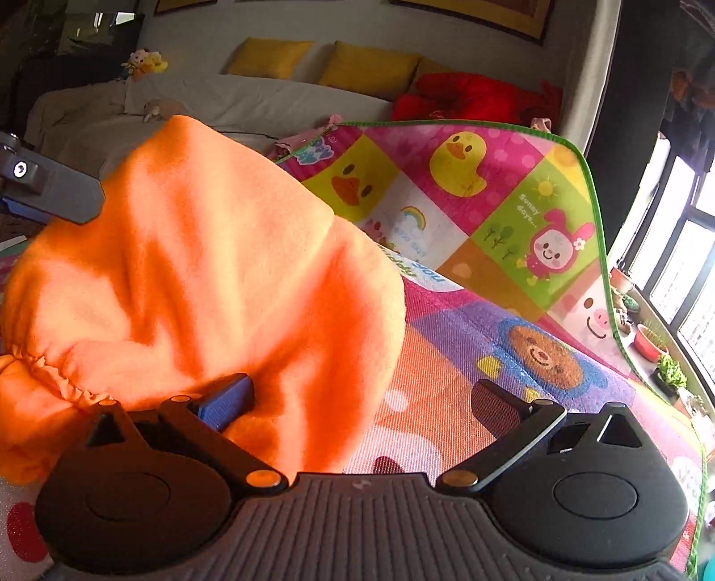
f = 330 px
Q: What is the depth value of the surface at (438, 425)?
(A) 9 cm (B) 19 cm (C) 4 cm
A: (B) 19 cm
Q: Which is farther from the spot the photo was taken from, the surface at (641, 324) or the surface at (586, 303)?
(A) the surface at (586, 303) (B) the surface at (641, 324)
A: (B) the surface at (641, 324)
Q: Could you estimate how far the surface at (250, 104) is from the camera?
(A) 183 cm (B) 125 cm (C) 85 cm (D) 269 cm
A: (B) 125 cm
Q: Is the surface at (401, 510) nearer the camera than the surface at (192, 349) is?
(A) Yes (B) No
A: (A) Yes
